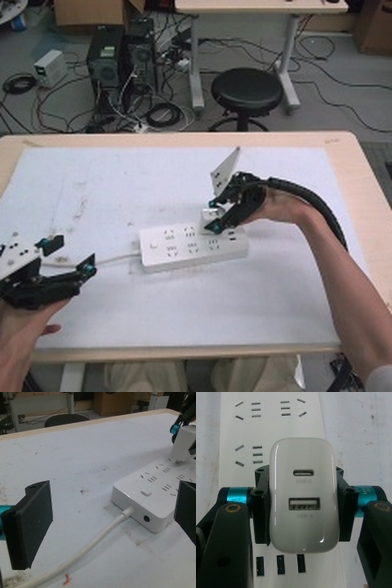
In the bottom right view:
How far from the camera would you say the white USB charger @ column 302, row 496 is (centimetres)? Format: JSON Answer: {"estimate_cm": 8.8}
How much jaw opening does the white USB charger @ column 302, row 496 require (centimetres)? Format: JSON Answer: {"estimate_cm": 3.2}
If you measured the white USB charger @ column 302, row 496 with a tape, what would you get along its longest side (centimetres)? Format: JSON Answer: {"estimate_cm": 5.9}
